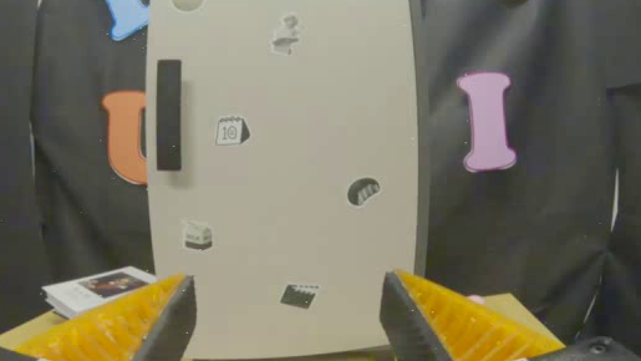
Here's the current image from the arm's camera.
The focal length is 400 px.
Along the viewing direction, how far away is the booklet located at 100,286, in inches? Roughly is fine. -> 30in
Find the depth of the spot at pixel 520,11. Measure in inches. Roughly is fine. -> 38in
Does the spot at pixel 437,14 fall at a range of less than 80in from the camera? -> yep
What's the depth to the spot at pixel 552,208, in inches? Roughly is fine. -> 40in
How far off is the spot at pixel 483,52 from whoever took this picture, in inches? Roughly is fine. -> 39in
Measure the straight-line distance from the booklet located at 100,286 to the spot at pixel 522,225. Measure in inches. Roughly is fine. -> 43in
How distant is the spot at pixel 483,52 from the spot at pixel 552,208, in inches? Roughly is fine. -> 22in
